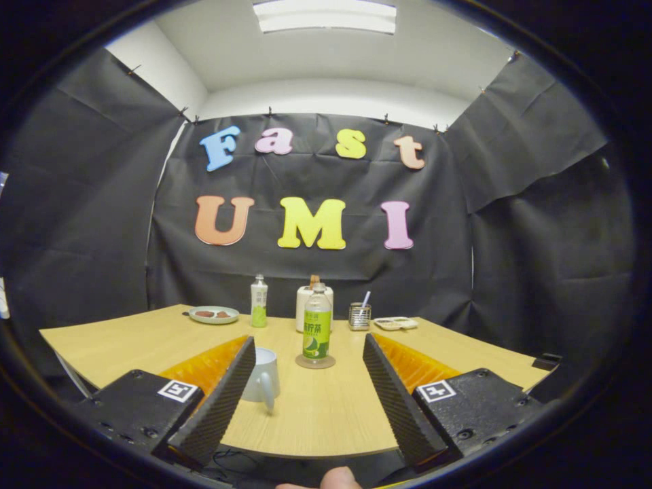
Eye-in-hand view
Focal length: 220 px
Operator: Distance of the table at (144,346) from the lens?
Options: 67.2 centimetres | 34.1 centimetres
Robot: 34.1 centimetres
Operator: How far from the camera would you say the shallow tray at (395,323) is?
Options: 75.4 centimetres | 113.5 centimetres | 170.8 centimetres
Robot: 75.4 centimetres
Operator: What's the depth of the ribbed metal cup at (359,316) in this frame?
Options: 75.4 centimetres | 115.9 centimetres
Robot: 75.4 centimetres
